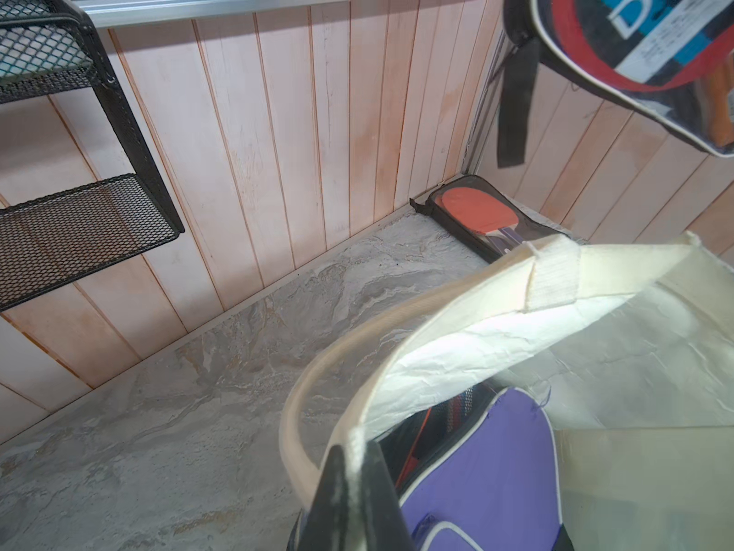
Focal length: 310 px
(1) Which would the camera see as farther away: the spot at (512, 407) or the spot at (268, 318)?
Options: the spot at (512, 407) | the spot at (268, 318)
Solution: the spot at (268, 318)
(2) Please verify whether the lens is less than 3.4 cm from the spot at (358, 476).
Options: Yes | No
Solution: No
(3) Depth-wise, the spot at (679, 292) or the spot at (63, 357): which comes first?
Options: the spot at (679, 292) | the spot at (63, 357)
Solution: the spot at (679, 292)
